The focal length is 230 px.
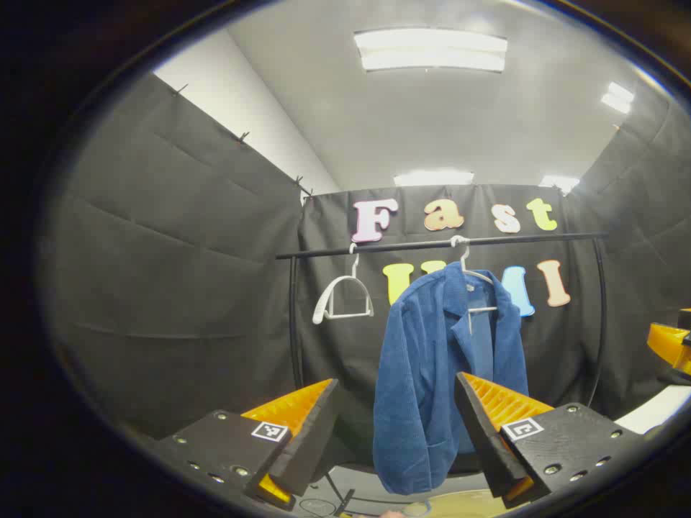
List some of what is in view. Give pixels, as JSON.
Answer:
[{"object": "black rail", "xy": [434, 244]}, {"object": "blue corduroy jacket", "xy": [434, 367]}, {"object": "bare white hanger", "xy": [343, 296]}]

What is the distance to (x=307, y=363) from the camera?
0.816 meters

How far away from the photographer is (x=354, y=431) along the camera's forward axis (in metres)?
0.669

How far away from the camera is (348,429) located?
2.223 ft

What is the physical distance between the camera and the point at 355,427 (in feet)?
2.212
